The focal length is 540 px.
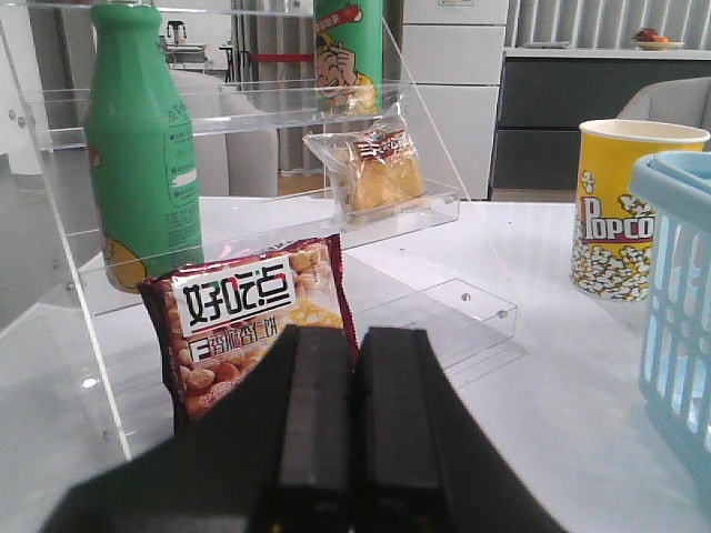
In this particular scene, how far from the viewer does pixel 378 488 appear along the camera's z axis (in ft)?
0.232

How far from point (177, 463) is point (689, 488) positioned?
0.381 m

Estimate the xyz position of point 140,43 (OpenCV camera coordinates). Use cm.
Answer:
(-12.8, -11.7, 32.5)

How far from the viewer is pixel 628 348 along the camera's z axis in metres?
0.497

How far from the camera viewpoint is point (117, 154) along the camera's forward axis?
335 mm

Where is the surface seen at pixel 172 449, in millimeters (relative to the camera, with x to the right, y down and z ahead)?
(-24, 27, 72)

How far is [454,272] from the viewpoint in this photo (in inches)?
25.61

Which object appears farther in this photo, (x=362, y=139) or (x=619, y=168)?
(x=619, y=168)

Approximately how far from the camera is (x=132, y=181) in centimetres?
34.1

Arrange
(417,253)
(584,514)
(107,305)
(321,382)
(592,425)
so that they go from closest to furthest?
(321,382) → (584,514) → (107,305) → (592,425) → (417,253)

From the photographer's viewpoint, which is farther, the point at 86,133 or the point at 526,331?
the point at 526,331

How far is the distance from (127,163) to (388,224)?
0.226 m

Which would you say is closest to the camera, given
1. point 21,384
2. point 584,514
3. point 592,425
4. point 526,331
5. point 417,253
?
point 584,514

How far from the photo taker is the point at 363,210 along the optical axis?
0.471 meters

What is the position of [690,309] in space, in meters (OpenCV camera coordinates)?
(0.209, 0.042, 0.344)

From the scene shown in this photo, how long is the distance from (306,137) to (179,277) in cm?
23.3

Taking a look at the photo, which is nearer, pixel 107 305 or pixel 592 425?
pixel 107 305

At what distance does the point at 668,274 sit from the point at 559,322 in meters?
0.186

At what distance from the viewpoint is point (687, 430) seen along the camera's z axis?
1.171ft

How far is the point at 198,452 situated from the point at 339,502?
0.77 inches

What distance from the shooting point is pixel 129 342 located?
496 millimetres

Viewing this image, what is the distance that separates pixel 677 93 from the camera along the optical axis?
4.924 feet

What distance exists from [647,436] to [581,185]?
0.275 m
